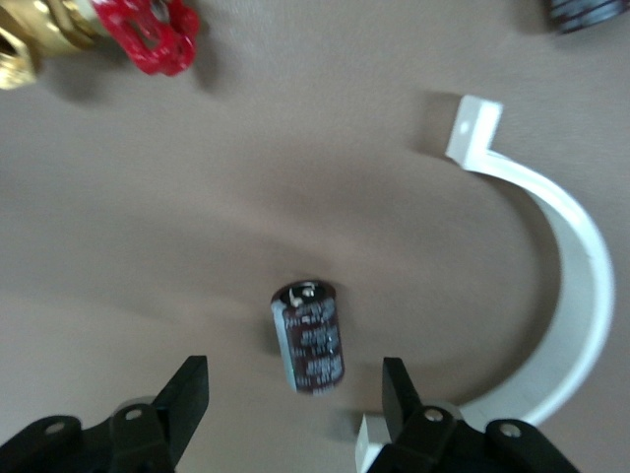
What's the distance to pixel [146, 212] from the camera position? Along the camera's viewing axis, pixel [146, 212] is 178mm out.
Give me the range from the camera to pixel [546, 297]. The distance from the camera to pixel [546, 297] is 192mm.
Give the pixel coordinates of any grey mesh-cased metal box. I can't find the grey mesh-cased metal box in this picture.
Quick one: depth of the dark electrolytic capacitor at pixel [309, 338]? The dark electrolytic capacitor at pixel [309, 338] lies at roughly 174mm from the camera.
